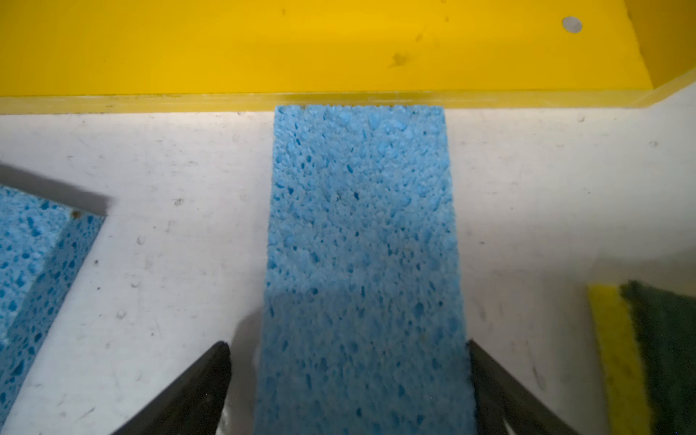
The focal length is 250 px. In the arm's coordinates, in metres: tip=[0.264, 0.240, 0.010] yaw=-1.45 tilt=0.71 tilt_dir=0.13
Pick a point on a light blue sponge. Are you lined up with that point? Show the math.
Light blue sponge: at (361, 226)
Where the gripper would land if lowered vertically: (344, 353)
Gap right in the picture ≈ 0.008 m
Gap up in the picture ≈ 0.045 m
Picture right, in the arm's axes = (cos(yaw), sin(yaw)) = (cos(-1.45), sin(-1.45)) = (0.121, -0.993)
Picture up, in the arm's axes = (-sin(yaw), cos(yaw)) = (0.993, 0.121)
Move = gap right × picture right + gap up × picture up = 0.008 × (0.121, -0.993) + 0.045 × (0.993, 0.121) = (0.046, -0.002) m
Target = tip + move = (0.264, 0.240) + (0.046, -0.002) = (0.310, 0.238) m
Length of the move = √(0.046² + (-0.002)²) = 0.046 m
Lined up (within 0.02 m)? 0.046 ≥ 0.02, so no
